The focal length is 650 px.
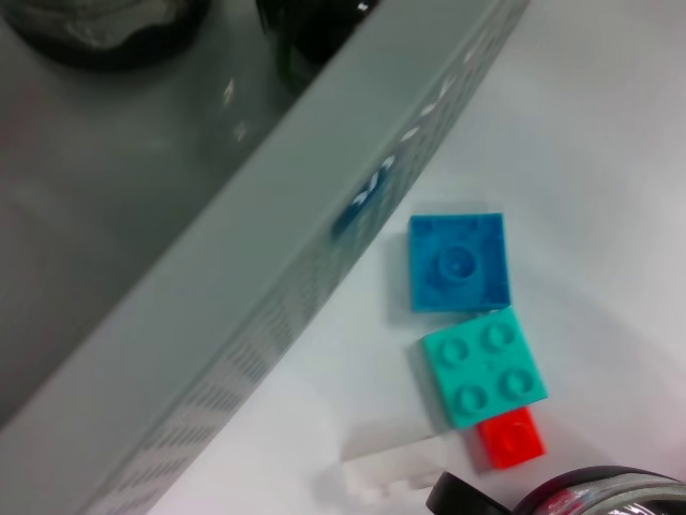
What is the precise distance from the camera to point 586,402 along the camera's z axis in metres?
0.219

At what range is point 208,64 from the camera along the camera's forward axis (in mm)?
237

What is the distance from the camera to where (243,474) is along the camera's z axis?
0.686 ft

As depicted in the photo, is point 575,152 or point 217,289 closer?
point 217,289

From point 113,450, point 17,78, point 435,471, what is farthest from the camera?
point 17,78

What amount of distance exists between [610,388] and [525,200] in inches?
2.76

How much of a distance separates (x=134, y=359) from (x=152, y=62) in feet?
0.591

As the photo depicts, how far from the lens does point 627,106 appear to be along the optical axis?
24.3 cm

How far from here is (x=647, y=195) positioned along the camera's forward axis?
0.236 m

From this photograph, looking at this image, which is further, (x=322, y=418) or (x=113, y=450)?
(x=322, y=418)

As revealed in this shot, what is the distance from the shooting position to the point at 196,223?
64 mm

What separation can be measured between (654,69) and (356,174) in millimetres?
225

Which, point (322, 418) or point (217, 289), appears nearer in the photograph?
point (217, 289)

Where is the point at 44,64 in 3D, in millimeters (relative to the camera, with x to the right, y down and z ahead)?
(-103, -70, 234)

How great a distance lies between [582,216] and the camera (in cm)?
23.3

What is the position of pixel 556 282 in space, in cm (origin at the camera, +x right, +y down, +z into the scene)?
(7.6, 0.7, 22.7)

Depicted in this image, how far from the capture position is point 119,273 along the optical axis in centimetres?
21.8

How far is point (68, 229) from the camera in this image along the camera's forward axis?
221mm

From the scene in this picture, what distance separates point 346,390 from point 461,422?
0.038 m

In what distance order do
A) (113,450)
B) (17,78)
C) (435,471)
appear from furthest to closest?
(17,78) > (435,471) > (113,450)

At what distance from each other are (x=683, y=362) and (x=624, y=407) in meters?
0.026

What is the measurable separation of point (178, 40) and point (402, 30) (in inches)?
6.54

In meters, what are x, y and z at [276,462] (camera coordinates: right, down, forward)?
(-0.019, 0.064, 0.210)
